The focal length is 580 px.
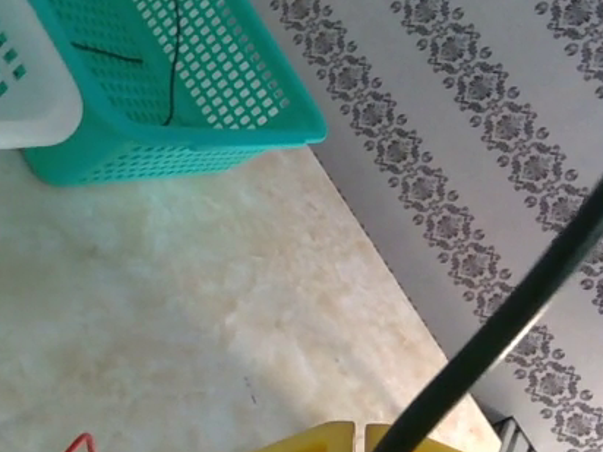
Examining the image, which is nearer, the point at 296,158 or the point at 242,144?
the point at 242,144

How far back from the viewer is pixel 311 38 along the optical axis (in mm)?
793

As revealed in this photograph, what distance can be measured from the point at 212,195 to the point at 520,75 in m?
0.39

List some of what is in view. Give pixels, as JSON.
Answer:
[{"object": "thin black wire", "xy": [177, 21]}, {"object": "black cable", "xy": [555, 269]}]

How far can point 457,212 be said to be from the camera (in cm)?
72.5

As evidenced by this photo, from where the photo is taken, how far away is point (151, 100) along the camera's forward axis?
0.54 meters

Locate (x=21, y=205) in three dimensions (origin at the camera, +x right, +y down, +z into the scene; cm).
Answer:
(-17.6, -1.3, 37.9)

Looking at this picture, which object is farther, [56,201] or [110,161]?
[56,201]

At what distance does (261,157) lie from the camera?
63.3 centimetres

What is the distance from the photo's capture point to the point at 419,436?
6.6cm

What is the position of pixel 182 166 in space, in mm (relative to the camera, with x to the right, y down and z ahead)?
(-93, -47, 465)

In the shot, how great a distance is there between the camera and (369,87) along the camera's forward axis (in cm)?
76.1

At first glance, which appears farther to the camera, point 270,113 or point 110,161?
point 270,113

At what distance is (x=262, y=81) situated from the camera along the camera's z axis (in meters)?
0.55

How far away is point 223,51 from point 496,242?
1.299 feet

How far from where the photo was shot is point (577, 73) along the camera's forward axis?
632mm

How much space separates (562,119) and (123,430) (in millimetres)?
565

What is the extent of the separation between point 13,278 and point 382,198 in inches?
20.17
